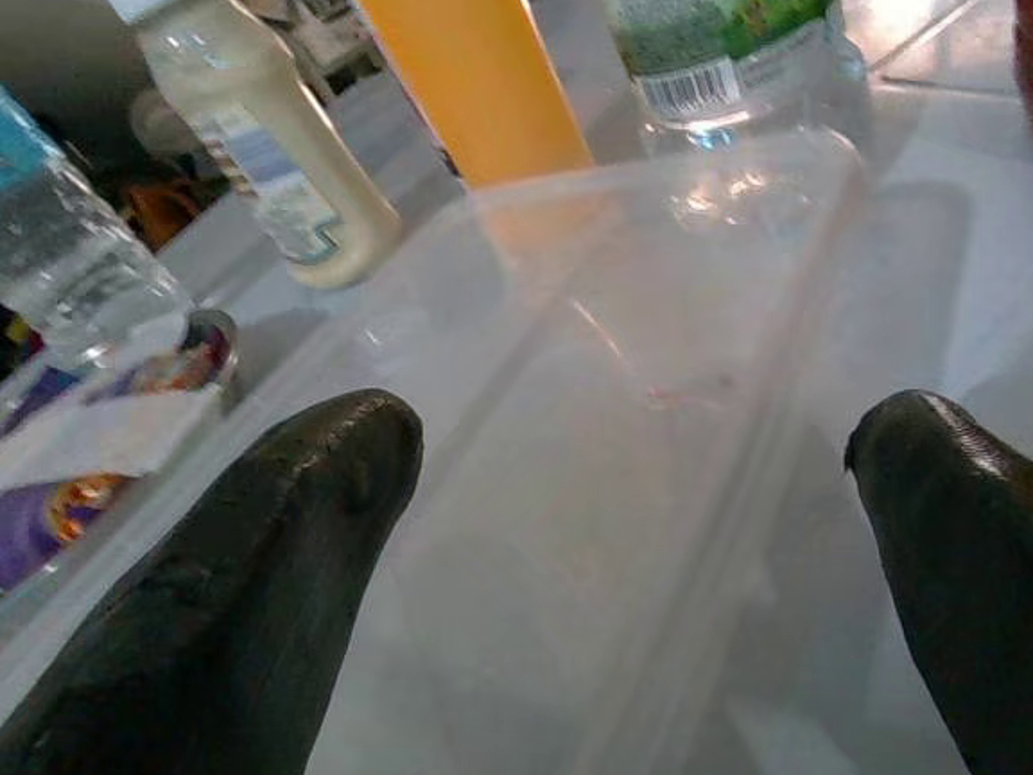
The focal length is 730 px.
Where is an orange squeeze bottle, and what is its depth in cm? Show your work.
Location: (468, 65)
Endpoints: (407, 92), (539, 31)
Size in the image = sqrt((539 - 407)**2 + (92 - 31)**2) = 145 px
Actual size ~ 4.6 cm
Depth = focal length * actual size / size in the image = 730 * 4.6 / 145 = 23.2 cm
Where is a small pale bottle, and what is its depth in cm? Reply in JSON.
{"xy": [251, 137], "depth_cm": 27.0}
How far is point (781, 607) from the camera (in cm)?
11.3
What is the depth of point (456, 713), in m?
0.12
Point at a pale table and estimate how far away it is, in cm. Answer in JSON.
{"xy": [933, 350], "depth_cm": 13.9}
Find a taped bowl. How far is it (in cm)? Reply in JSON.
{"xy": [108, 442], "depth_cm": 21.6}
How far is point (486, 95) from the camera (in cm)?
22.9
